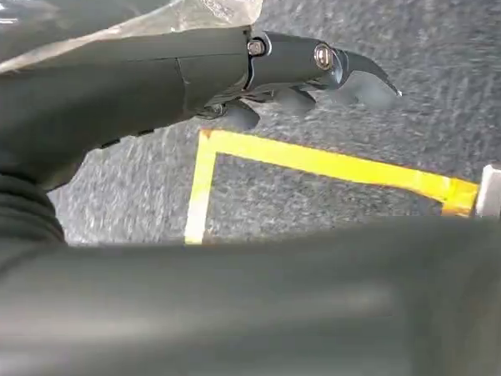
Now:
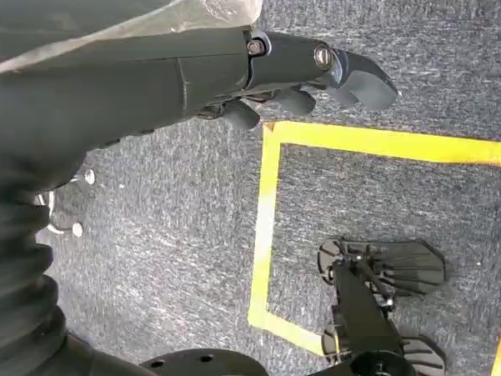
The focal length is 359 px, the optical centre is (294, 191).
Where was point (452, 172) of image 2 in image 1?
[370, 192]
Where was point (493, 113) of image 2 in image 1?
[408, 143]
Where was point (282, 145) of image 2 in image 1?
[217, 154]
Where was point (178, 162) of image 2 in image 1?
[107, 162]
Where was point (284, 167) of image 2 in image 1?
[218, 175]
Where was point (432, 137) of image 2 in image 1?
[355, 160]
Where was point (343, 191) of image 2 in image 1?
[273, 202]
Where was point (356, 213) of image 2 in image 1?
[283, 224]
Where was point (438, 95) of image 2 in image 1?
[362, 122]
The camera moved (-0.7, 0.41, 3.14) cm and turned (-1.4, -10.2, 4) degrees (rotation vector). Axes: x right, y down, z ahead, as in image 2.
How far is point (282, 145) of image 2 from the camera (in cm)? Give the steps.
Match in image 1: (217, 154)
Lens distortion: small
Without the rotation = (217, 154) rotated by (1.4, 10.2, -4) degrees = (279, 149)
Shift in y = 149 - 145 = 4 px, too small to triangulate
Estimated depth ≈ 69.5 cm
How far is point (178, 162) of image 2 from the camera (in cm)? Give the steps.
Match in image 1: (107, 162)
Lens distortion: small
Without the rotation = (107, 162) rotated by (1.4, 10.2, -4) degrees = (180, 166)
Shift in y = 166 - 162 = 4 px, too small to triangulate
Estimated depth ≈ 85.3 cm
